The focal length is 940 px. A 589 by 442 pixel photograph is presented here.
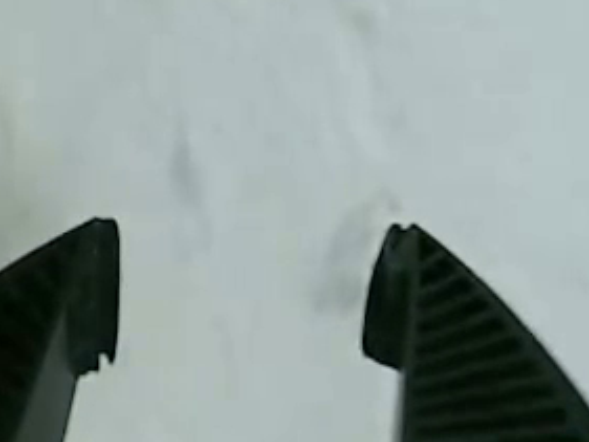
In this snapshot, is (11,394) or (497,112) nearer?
(11,394)

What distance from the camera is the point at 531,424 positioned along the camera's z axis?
99mm

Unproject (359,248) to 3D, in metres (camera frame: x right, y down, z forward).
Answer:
(0.015, 0.006, 0.229)

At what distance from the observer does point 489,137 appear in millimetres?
236

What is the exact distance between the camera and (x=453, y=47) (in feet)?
0.78

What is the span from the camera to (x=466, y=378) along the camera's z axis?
0.345 feet

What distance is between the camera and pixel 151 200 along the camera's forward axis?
22.5 cm

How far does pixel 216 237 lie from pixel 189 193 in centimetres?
1.2

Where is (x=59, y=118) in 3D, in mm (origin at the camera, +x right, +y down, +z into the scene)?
(-57, -25, 225)

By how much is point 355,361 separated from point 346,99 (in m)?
0.06

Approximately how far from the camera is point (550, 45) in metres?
0.24

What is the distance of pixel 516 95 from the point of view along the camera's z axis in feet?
0.78

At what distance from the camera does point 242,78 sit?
0.23 metres

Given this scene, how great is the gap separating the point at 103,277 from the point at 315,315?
101mm

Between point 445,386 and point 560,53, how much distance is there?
15.7 centimetres

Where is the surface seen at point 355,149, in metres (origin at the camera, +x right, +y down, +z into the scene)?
(0.015, -0.017, 0.232)

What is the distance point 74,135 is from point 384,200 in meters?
0.08

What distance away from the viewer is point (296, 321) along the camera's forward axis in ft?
0.74

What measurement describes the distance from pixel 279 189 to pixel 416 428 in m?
0.14

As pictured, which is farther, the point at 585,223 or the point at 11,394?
the point at 585,223
